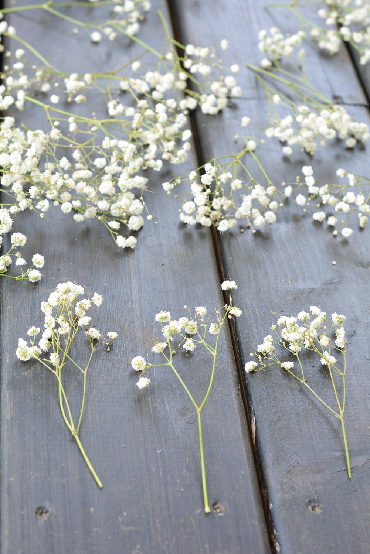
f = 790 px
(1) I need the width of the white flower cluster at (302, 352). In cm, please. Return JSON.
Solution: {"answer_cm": 5.9}
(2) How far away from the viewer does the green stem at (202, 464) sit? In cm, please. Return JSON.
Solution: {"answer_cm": 40.2}
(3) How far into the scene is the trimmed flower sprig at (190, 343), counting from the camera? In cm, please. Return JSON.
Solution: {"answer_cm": 43.2}
